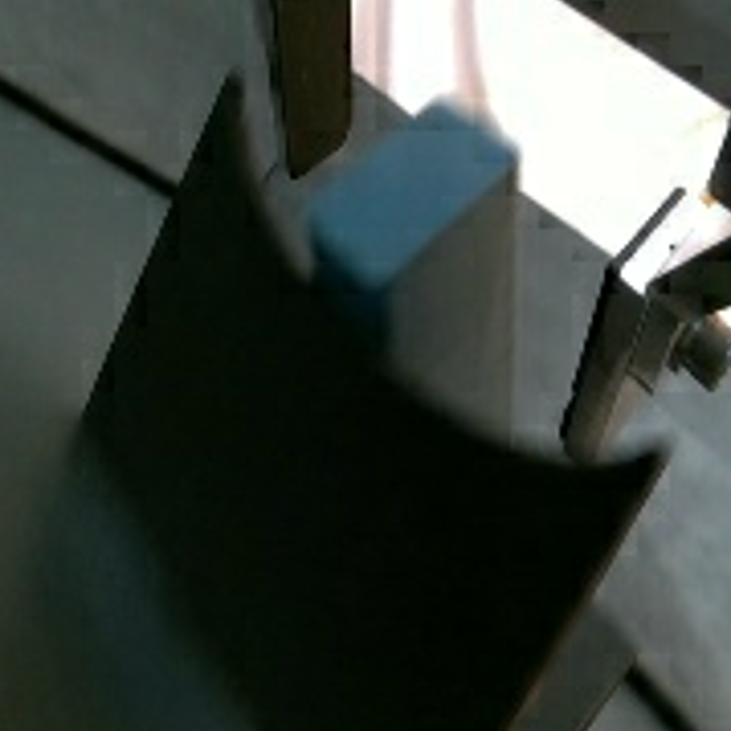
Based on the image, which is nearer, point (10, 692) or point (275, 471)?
point (10, 692)

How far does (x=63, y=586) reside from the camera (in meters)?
0.12

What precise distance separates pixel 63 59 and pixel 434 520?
37.1 centimetres

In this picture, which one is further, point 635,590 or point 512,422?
point 512,422

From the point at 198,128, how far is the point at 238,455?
1.226 ft

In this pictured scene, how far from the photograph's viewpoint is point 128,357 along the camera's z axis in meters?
0.16

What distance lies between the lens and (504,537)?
0.330 feet

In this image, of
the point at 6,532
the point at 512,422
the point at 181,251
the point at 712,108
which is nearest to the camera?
the point at 6,532

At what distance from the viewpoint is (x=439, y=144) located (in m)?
0.13

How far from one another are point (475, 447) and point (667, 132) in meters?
0.55

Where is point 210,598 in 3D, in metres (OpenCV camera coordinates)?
(-0.032, 0.036, 0.133)

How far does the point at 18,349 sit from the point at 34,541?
0.206ft

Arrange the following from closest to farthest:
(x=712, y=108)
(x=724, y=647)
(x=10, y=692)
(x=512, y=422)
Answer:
(x=10, y=692)
(x=724, y=647)
(x=512, y=422)
(x=712, y=108)

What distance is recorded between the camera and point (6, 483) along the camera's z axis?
0.13m

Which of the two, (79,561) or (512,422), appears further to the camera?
(512,422)

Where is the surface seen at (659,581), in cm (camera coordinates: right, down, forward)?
(14.7, 8.1, 31.0)

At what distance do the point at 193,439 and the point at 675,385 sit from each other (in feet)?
1.09

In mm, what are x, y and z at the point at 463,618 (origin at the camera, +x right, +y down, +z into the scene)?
(16, 31, 103)

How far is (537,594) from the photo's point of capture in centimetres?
9.7

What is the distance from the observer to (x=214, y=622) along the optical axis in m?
0.13

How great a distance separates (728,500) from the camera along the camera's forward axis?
33.6 cm

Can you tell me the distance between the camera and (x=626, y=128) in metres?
0.58

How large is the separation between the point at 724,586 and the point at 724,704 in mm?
49
